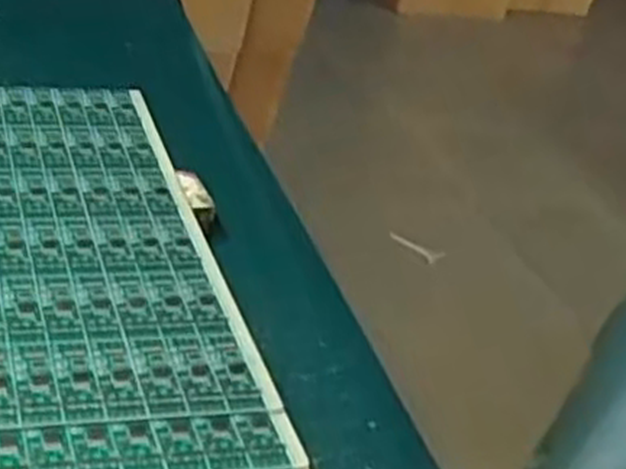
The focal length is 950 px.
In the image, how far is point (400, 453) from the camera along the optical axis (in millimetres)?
313

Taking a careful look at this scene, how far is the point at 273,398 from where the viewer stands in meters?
0.288

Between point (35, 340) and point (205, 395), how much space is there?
0.177 feet

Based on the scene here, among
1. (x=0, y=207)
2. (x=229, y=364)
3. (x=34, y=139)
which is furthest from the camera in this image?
(x=34, y=139)

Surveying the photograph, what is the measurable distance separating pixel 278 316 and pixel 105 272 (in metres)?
0.075

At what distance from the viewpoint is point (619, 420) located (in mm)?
179

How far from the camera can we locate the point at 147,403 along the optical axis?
0.272 metres

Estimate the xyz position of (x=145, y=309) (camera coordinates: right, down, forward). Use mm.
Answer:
(-54, 25, 307)

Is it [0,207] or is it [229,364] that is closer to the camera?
[229,364]

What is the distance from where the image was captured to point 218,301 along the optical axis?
316mm

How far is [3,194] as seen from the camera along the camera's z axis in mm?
338

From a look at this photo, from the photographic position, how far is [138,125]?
0.398 metres

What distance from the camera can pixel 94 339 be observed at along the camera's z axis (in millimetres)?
289

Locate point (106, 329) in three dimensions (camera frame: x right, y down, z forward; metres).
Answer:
(-0.065, 0.030, 0.294)

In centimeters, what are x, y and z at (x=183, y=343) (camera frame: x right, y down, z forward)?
(-4.1, 3.4, 29.7)

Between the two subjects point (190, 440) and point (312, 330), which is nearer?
point (190, 440)

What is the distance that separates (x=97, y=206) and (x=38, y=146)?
0.143 ft

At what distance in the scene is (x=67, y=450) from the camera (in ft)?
0.826

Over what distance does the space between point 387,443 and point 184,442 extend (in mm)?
78

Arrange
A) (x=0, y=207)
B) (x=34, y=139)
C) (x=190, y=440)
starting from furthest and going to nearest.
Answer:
(x=34, y=139) > (x=0, y=207) > (x=190, y=440)

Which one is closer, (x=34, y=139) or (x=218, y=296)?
(x=218, y=296)

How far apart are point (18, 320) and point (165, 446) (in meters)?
0.064

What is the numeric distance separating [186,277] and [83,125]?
0.102 meters
